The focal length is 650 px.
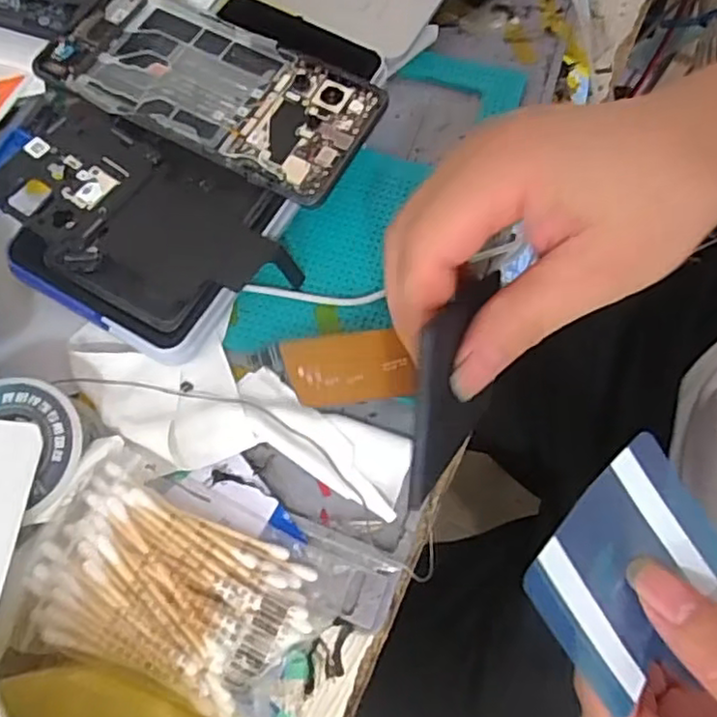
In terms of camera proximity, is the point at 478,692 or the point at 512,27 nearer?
the point at 512,27

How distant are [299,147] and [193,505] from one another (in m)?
0.163

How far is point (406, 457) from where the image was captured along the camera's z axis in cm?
27.5

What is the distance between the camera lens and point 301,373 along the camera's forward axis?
0.273 meters

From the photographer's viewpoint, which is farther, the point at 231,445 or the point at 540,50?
the point at 540,50

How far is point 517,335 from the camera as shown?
0.725 ft

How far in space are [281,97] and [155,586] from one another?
21.8cm

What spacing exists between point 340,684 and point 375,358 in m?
0.123

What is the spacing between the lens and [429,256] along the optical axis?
0.691 ft

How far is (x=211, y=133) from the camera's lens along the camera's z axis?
301mm

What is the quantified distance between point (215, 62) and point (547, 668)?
0.448m

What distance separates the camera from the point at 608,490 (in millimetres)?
214

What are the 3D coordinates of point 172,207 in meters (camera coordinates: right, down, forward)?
(-0.085, -0.069, 0.292)

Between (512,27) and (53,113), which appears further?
(512,27)

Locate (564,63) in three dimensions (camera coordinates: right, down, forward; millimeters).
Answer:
(117, -168, 358)

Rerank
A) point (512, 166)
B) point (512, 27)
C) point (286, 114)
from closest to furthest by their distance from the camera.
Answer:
point (512, 166)
point (286, 114)
point (512, 27)

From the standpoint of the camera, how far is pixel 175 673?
229 mm

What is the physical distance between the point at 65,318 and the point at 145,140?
0.298 feet

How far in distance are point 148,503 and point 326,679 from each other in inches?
3.70

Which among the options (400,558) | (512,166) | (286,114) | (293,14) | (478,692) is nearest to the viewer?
(512,166)

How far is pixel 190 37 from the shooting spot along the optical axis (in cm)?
32.1

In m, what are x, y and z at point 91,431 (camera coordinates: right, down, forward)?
(-0.109, 0.029, 0.270)

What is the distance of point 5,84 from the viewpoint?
31.8cm
